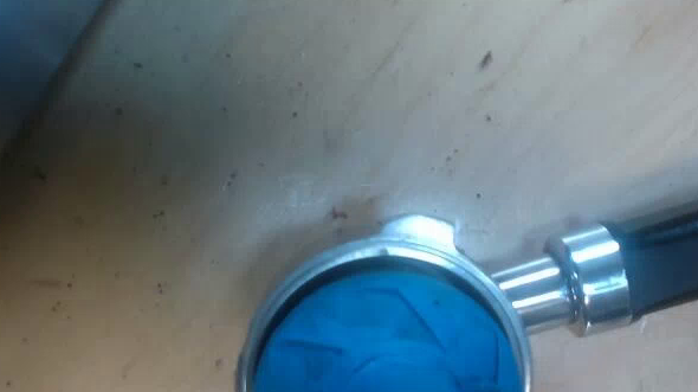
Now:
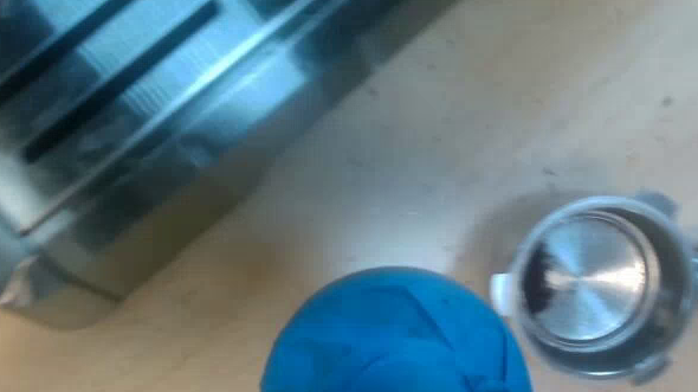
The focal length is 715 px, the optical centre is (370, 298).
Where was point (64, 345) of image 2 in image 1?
out of view
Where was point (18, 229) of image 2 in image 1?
out of view
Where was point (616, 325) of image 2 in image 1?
out of view
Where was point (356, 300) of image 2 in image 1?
moved
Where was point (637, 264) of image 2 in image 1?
hidden
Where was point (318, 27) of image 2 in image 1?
out of view
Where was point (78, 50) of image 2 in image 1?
out of view
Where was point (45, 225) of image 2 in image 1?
out of view
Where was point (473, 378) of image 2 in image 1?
moved
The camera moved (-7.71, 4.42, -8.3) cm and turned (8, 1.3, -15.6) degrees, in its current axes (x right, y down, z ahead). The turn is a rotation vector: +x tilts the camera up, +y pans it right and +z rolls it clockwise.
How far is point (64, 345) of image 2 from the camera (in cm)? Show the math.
Same point in image 1: out of view, so can't triangulate
Estimated depth ~ 23.9 cm
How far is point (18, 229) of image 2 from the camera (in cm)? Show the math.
Same point in image 1: out of view, so can't triangulate
Estimated depth ~ 18.3 cm
